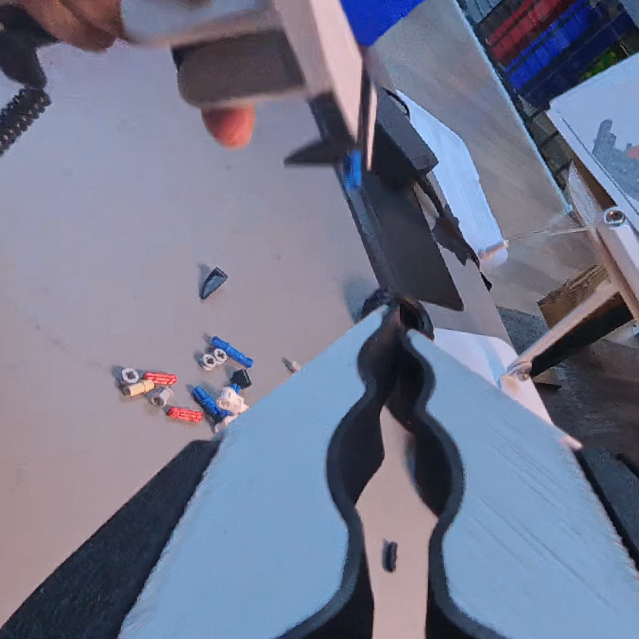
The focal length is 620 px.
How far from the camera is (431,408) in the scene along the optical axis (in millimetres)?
101

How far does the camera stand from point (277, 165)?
478 mm

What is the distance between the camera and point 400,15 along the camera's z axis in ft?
2.390

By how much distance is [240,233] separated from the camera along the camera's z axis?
40.1 cm

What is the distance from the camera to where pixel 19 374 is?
25.7cm

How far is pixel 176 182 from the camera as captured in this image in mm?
389

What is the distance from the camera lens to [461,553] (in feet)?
0.240

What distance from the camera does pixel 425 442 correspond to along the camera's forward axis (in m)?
0.101
